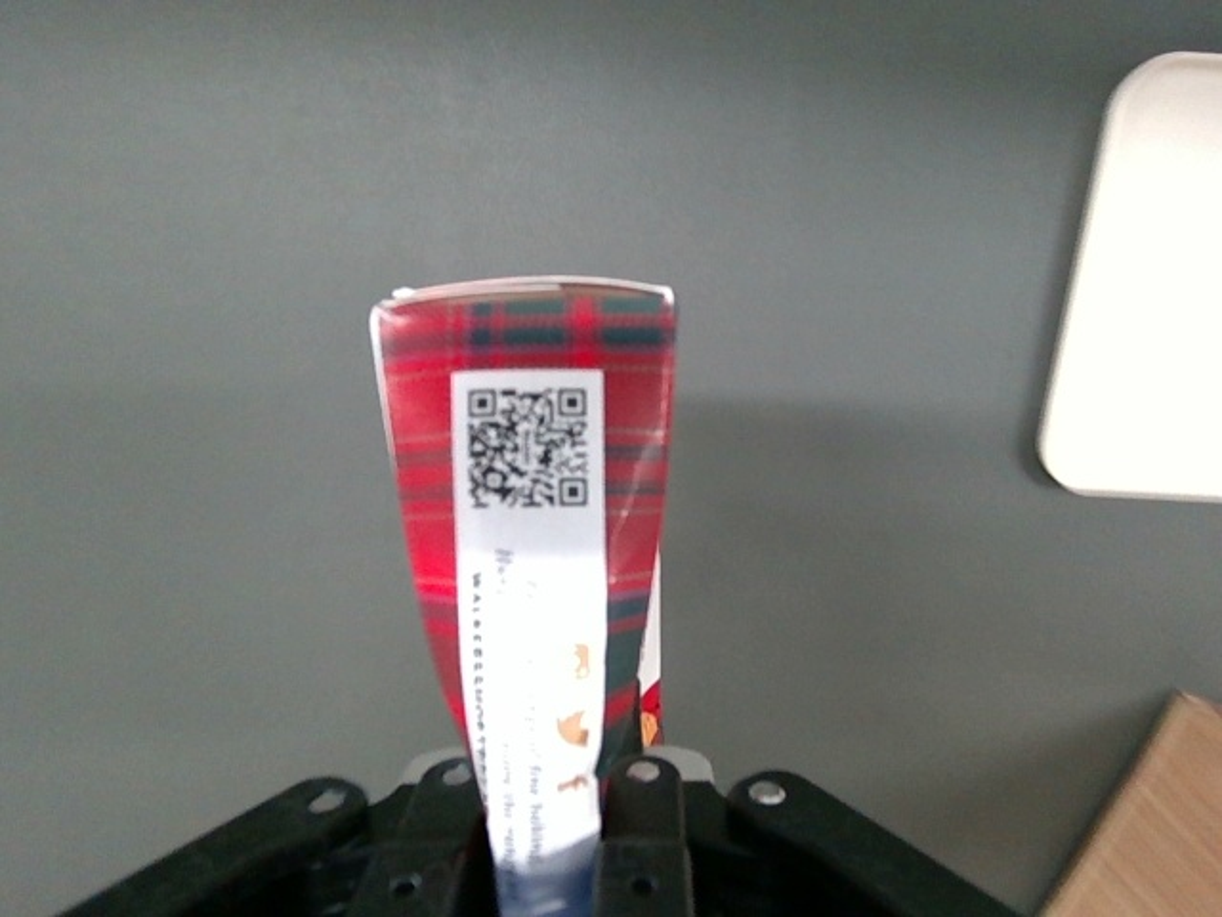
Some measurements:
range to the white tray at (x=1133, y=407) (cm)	49.0
